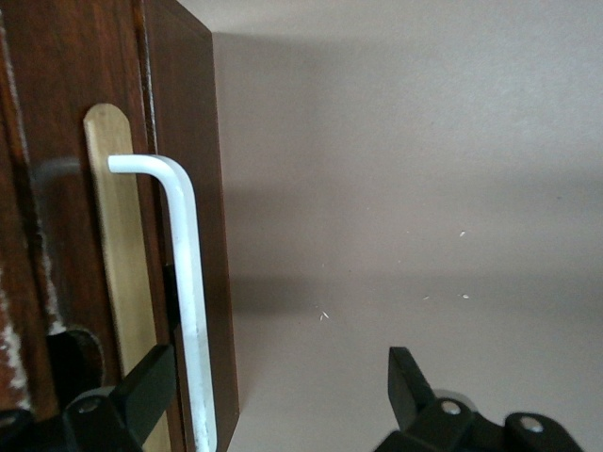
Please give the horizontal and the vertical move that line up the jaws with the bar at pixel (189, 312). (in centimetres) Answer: left: 4.0, up: 2.7
